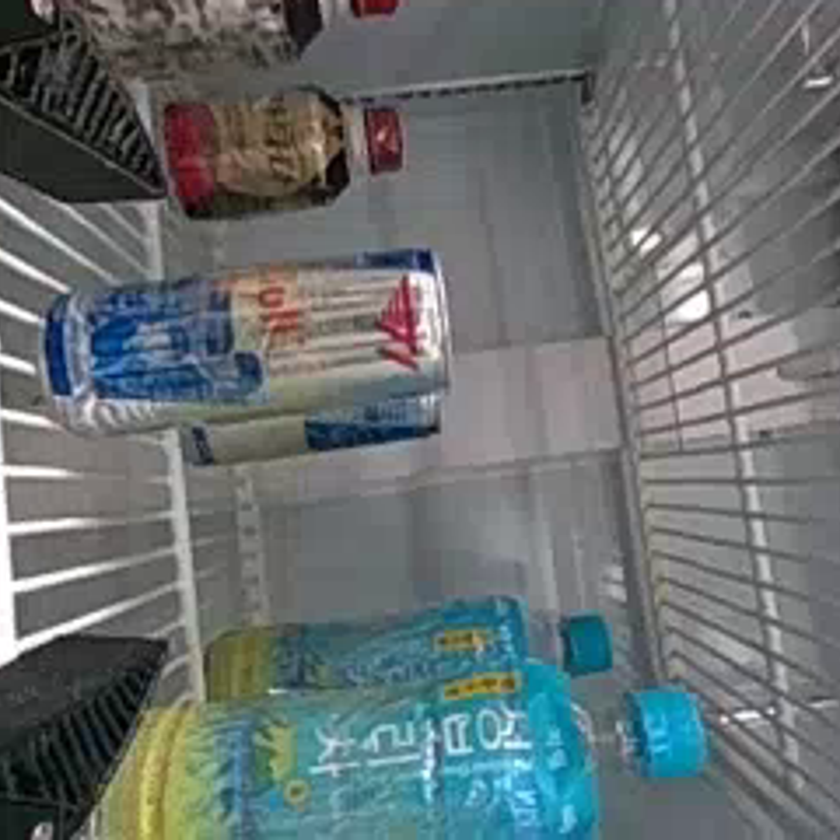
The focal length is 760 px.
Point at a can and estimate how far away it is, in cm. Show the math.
Pixel: (278, 341)
Edge pixels: (44, 367), (447, 321)
Span in the image = sqrt((447 - 44)^2 + (367 - 321)^2) = 406 px
True span: about 13.1 cm
Distance = focal length * true span / span in the image = 760 * 13.1 / 406 = 24.5 cm
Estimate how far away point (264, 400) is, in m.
0.256
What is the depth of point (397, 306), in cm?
25.0
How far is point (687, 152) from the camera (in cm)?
38.7
